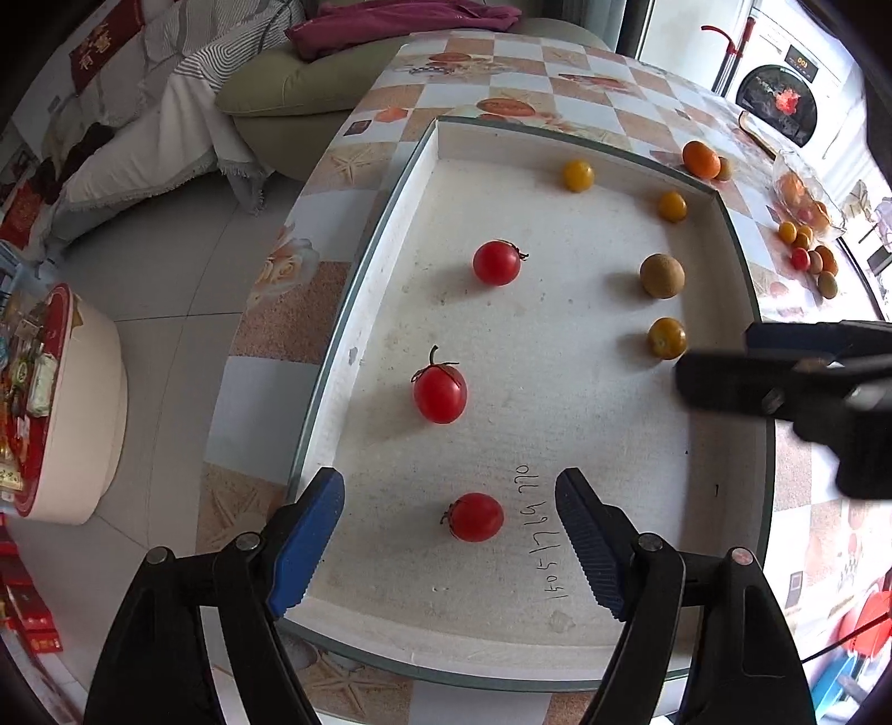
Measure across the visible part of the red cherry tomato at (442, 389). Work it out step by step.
Physical size ≈ 2.4 cm
Edge pixels: (416, 372), (465, 404)
Size in pixels = sqrt((465 - 416)^2 + (404 - 372)^2) = 59 px
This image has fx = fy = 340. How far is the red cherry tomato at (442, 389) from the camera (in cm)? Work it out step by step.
Distance from the camera = focal length * physical size / size in pixels = 340 * 2.4 / 59 = 13.8 cm
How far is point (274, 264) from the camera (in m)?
0.188
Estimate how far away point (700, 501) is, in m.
0.133
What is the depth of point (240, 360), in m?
0.169
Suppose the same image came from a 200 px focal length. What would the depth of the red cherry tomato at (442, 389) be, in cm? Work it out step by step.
Distance from the camera = focal length * physical size / size in pixels = 200 * 2.4 / 59 = 8.1 cm
